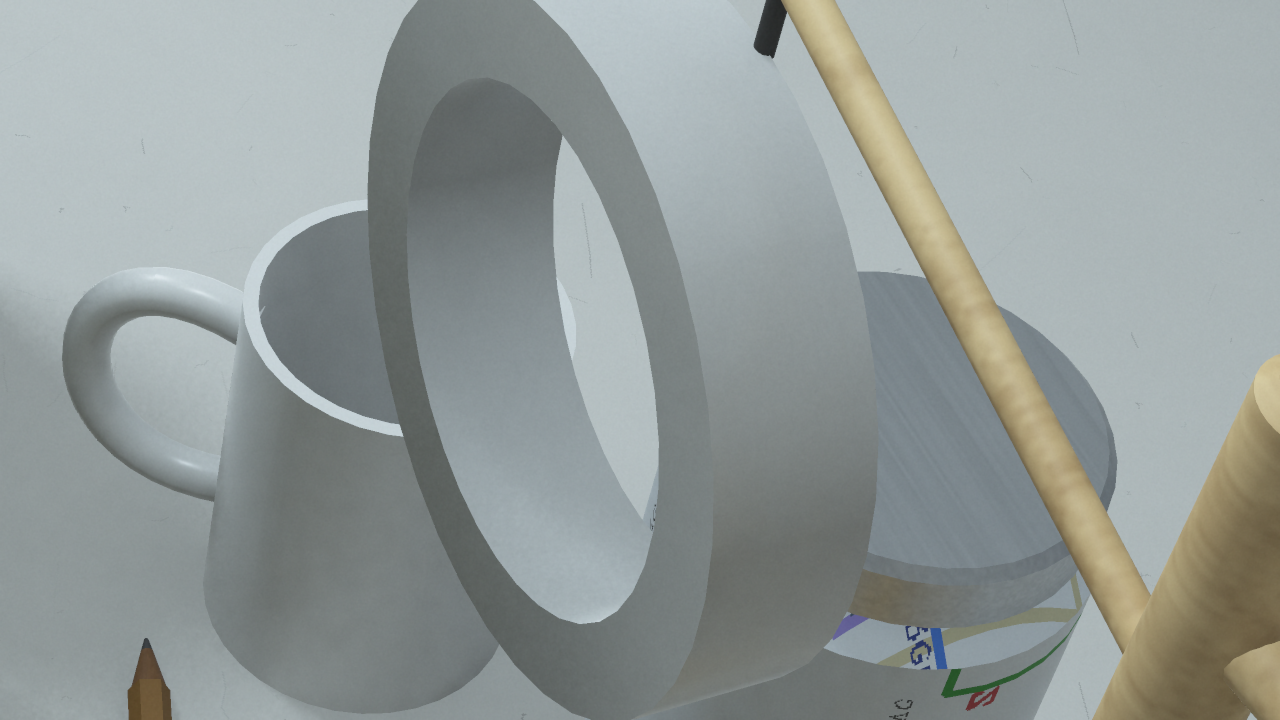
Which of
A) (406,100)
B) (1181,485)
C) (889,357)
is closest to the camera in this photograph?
(406,100)

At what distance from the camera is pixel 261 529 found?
2.030 ft

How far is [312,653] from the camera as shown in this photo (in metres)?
0.634

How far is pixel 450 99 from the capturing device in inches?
17.17

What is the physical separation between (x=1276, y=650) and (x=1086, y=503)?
0.034m

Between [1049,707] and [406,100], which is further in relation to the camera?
[1049,707]

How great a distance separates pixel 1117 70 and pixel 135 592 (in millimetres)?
326

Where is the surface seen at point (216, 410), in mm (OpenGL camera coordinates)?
(-94, -11, -697)

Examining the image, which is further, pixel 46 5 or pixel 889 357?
pixel 46 5

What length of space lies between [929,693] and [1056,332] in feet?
0.842

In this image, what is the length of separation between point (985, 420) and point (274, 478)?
0.150 m

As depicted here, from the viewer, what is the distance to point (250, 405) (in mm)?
604

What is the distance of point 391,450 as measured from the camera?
0.589 metres

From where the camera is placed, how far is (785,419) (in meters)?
0.387

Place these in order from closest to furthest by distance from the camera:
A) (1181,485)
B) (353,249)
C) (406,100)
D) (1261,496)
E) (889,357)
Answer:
(1261,496), (406,100), (889,357), (353,249), (1181,485)

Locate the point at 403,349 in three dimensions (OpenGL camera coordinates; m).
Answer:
(-0.035, 0.002, -0.466)

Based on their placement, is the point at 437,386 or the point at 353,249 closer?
the point at 437,386

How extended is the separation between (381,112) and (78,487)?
24.3cm

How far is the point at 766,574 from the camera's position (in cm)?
39.6

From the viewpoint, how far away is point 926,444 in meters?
0.527

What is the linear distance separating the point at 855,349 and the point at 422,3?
3.38 inches

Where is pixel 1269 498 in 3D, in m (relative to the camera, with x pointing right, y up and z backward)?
(0.063, -0.014, -0.315)

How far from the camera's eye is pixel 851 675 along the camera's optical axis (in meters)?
0.521
